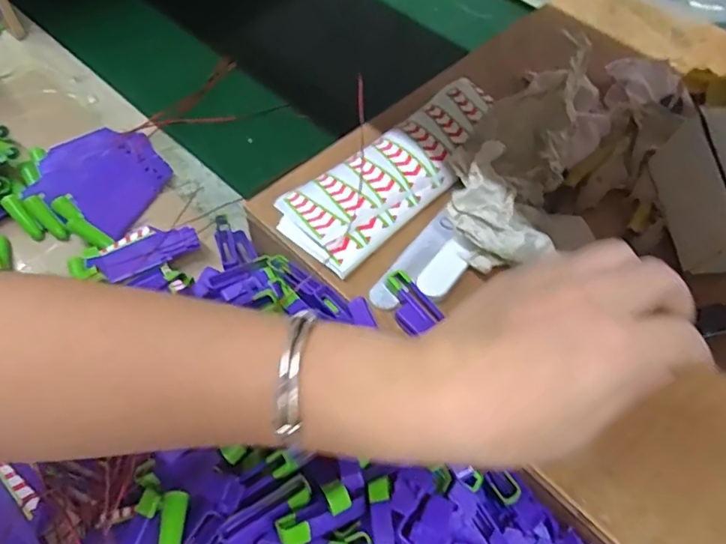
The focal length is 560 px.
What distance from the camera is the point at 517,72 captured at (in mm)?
456

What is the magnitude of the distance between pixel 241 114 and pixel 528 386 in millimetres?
395

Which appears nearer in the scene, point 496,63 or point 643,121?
point 643,121

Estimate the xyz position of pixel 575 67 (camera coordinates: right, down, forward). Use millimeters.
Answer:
(137, -133, 360)

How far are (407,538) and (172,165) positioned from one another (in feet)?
1.14

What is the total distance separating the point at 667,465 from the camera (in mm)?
291

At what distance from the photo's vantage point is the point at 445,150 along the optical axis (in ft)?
1.26

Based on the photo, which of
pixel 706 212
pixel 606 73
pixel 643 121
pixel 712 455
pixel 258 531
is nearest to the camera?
pixel 258 531

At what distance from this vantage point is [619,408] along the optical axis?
0.756 feet

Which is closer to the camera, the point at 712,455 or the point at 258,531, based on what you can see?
the point at 258,531

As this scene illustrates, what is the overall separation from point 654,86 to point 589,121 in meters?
0.07

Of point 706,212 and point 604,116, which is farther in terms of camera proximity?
point 604,116

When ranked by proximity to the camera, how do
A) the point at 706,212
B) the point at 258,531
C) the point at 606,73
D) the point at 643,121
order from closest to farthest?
the point at 258,531, the point at 706,212, the point at 643,121, the point at 606,73

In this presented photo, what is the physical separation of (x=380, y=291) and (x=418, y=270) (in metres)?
0.03

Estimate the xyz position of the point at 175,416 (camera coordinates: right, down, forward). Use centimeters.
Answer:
(-7.1, 5.4, 20.9)

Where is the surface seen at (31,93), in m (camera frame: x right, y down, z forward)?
(-0.300, -0.162, 0.504)

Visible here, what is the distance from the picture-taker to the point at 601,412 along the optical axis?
0.737ft

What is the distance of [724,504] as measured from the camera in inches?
11.13

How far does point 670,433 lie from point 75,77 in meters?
0.55

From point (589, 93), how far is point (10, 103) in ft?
1.59

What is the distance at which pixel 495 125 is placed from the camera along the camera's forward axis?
379mm

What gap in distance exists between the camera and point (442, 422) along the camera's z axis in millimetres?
208

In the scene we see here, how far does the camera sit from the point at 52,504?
31.1cm
